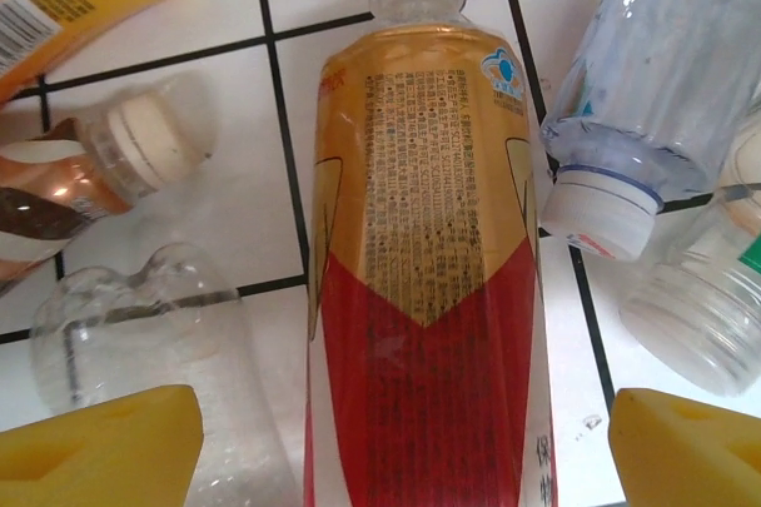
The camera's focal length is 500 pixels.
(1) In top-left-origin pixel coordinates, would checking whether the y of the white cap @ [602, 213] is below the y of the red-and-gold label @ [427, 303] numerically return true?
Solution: yes
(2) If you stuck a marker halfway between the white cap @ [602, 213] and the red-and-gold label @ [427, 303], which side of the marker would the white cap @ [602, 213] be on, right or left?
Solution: right
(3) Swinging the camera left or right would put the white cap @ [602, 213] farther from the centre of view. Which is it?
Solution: left
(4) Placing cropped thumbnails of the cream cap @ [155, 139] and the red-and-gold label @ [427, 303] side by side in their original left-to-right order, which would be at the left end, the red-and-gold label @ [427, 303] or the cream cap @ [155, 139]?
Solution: the cream cap
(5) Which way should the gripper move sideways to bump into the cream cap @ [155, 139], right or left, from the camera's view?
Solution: left
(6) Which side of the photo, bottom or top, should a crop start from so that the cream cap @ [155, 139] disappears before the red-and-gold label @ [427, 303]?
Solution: top
